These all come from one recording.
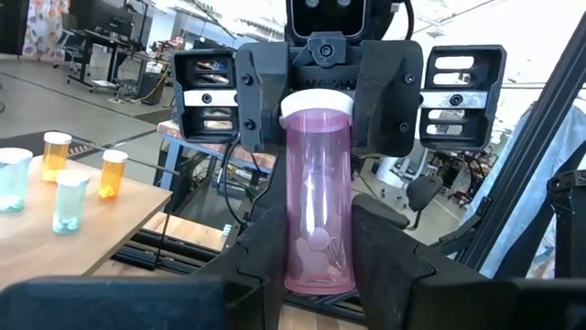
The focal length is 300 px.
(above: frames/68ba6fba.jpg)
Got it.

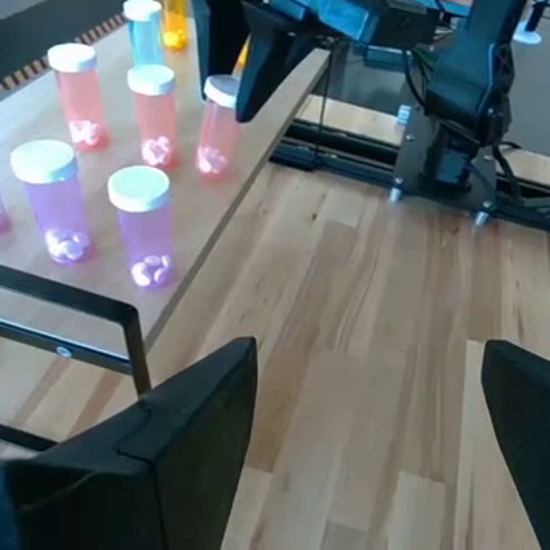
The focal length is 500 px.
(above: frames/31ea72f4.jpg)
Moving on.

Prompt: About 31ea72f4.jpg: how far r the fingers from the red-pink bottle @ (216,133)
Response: My estimate: 0.246 m.

